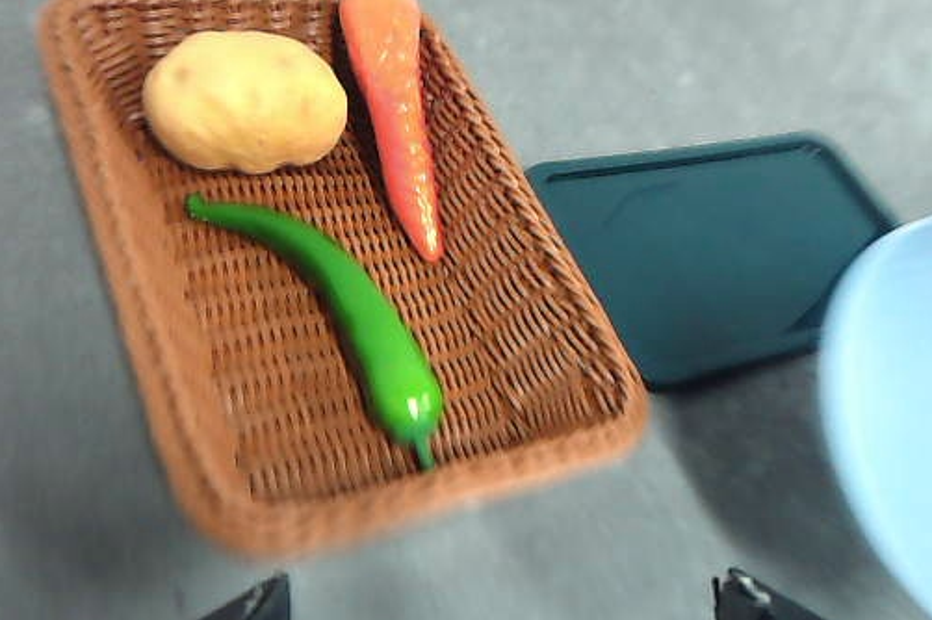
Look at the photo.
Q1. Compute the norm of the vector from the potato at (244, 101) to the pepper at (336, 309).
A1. 10.5 centimeters

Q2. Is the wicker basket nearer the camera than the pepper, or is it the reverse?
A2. the wicker basket

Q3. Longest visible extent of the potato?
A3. 9.2 centimeters

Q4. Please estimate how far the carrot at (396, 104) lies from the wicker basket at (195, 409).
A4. 20.0 centimeters

